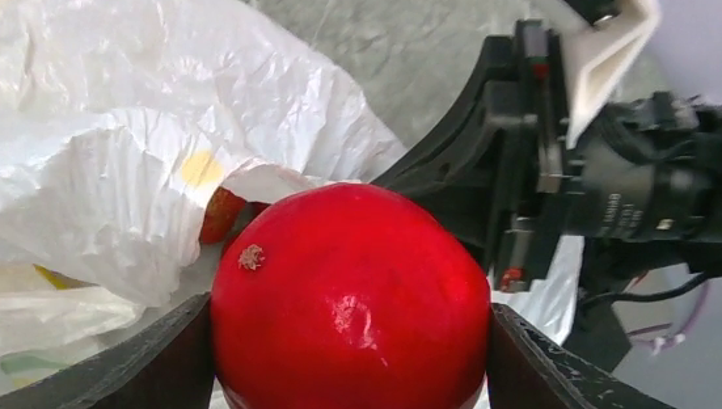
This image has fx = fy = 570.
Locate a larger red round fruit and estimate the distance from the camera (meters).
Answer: [350, 323], 0.12 m
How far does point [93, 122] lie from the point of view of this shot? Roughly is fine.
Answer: 0.16 m or so.
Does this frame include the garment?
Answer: No
